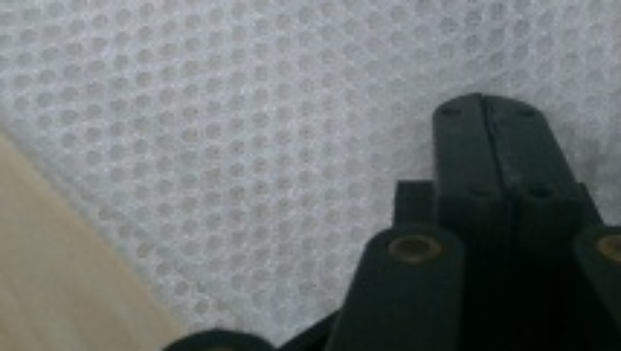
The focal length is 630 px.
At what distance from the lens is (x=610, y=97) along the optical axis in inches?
3.38

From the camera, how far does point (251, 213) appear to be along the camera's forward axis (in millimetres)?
121

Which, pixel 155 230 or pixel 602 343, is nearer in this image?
pixel 602 343

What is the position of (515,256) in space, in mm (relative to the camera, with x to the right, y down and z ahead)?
(24, 9, 71)

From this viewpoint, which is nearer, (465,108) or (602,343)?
(602,343)

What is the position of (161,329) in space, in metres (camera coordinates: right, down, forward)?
(-0.027, 0.028, 0.128)

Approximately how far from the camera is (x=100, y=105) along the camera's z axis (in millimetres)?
127

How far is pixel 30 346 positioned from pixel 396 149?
0.276 ft

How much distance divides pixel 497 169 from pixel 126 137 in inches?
3.00

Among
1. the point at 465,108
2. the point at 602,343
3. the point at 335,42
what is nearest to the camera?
the point at 602,343

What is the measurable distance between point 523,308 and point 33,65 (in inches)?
4.09

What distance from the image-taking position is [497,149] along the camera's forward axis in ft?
0.263

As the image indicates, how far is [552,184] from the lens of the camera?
7.1 cm

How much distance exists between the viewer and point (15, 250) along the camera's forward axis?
0.136 m

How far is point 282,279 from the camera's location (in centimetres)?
10.8

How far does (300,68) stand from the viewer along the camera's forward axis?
11.7cm

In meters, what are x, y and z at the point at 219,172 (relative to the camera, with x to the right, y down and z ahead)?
(-0.016, -0.001, 0.122)

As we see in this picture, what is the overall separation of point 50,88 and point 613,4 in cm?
10.4

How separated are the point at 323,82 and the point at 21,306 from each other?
7.3 cm

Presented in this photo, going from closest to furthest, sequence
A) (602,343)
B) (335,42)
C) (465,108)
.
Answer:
(602,343) → (465,108) → (335,42)

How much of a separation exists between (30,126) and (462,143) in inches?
3.45

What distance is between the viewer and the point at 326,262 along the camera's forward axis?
0.337ft
